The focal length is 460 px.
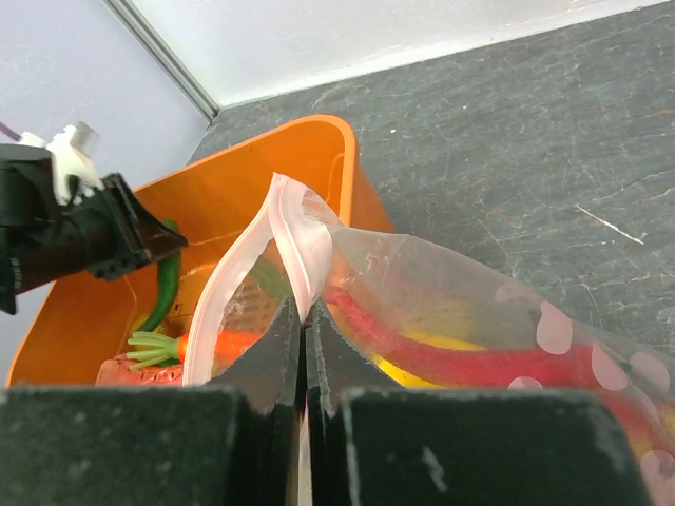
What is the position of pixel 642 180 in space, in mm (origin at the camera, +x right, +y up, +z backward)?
(273, 65, -424)

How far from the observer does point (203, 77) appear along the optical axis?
0.94 meters

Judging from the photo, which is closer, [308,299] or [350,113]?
[308,299]

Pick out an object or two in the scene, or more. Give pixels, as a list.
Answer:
- pink zipper (291,228)

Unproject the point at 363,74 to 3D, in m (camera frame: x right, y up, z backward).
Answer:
(0.042, 0.299, -0.765)

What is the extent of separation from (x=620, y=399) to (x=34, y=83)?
89.4 centimetres

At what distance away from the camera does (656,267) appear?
0.38 metres

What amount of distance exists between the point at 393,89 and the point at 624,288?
445mm

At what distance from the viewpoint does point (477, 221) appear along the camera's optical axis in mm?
482

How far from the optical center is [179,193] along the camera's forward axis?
52.7cm

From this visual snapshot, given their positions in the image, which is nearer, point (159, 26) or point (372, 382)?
point (372, 382)

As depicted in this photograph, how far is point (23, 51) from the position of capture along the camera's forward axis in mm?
710

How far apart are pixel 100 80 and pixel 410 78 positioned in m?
0.57

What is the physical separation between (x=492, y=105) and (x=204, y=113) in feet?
2.19

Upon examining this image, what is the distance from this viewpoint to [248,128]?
2.801 feet

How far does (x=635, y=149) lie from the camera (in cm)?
44.5

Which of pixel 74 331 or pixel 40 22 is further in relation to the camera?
pixel 40 22

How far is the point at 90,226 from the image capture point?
1.339 feet
